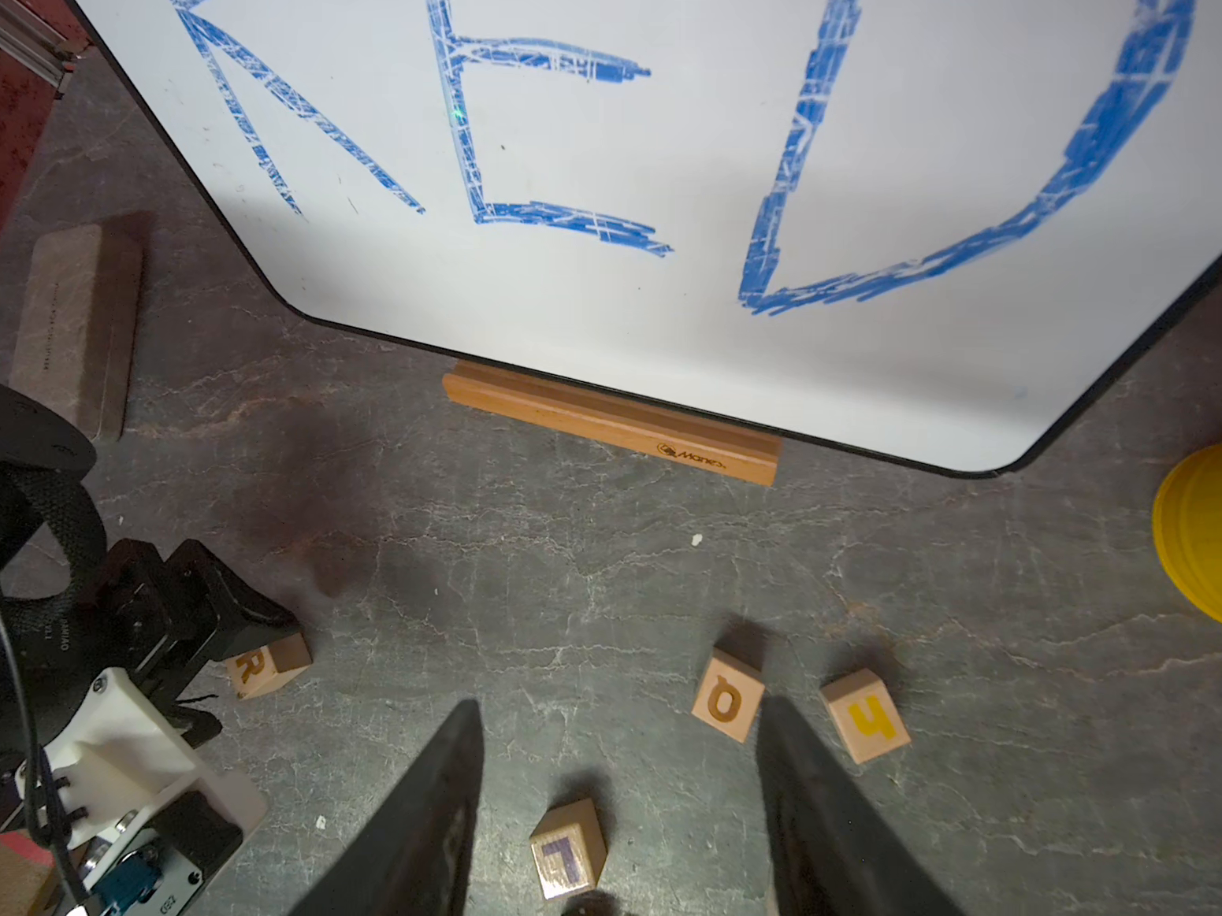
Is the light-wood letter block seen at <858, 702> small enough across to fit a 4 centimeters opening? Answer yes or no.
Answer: yes
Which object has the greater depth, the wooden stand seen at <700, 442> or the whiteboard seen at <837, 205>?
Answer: the wooden stand
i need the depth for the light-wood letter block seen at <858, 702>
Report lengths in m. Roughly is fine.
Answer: 0.27 meters
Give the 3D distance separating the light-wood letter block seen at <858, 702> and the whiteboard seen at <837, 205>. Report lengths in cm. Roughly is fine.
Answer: 22 centimeters
